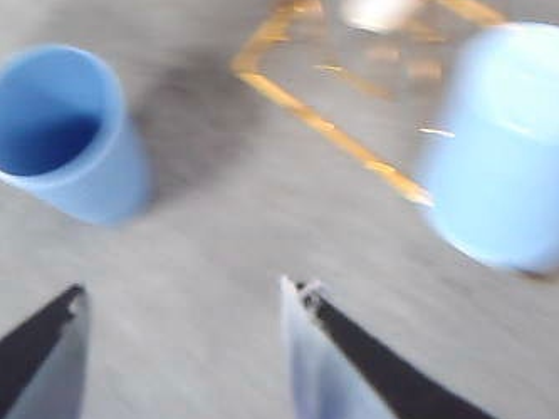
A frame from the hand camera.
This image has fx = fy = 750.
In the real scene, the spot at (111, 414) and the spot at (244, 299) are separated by 10.0 cm, point to point.
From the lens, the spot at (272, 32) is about 51.1 cm away.
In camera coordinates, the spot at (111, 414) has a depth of 43.5 cm.
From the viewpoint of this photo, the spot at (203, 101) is 49.9 cm away.
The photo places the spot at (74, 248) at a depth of 47.2 cm.
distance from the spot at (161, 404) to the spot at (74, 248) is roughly 11.3 cm
